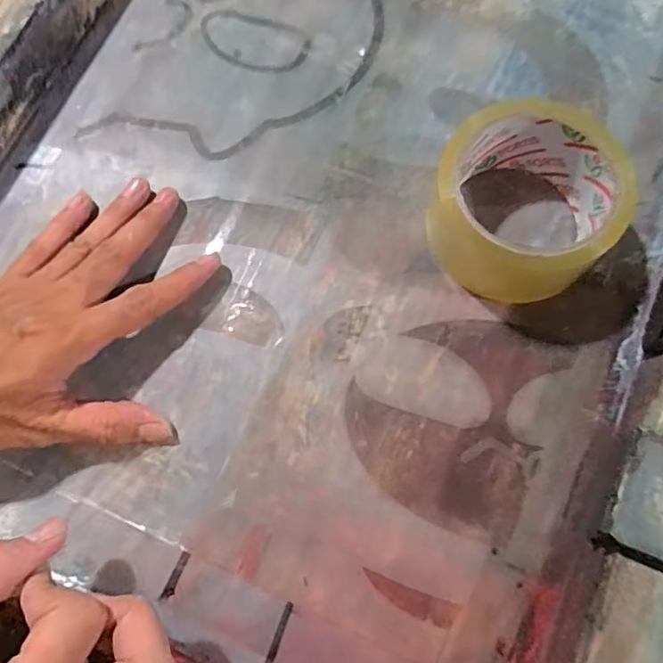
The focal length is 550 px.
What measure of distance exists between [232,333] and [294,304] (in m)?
0.04

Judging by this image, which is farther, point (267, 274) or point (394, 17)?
point (394, 17)

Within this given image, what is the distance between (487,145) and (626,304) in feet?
0.39

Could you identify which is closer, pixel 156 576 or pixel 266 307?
pixel 156 576

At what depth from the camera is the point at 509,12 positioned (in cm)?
36.6

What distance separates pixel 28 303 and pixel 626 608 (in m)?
0.32

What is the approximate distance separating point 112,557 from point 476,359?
219mm

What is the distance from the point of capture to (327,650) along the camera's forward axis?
271 millimetres

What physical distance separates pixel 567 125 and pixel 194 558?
29.6cm

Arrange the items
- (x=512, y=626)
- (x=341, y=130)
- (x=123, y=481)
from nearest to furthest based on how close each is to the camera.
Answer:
(x=512, y=626) < (x=123, y=481) < (x=341, y=130)

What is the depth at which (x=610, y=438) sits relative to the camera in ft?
0.96

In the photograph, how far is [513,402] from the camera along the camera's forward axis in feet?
0.99

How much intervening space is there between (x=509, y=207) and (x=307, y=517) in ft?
0.69

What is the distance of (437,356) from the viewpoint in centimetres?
31.0

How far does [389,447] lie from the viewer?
29.8 centimetres

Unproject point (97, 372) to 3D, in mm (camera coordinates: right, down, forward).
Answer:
(-130, 23, 308)

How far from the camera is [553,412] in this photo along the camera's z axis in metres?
0.30

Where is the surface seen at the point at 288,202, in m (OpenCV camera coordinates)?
(-0.026, -0.078, 0.337)

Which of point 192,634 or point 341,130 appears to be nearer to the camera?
point 192,634

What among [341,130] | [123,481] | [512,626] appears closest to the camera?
[512,626]

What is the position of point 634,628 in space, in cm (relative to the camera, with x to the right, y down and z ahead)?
(12.9, 12.6, 23.5)

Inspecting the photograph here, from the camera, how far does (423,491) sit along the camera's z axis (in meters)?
0.29

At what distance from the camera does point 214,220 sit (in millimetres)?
336
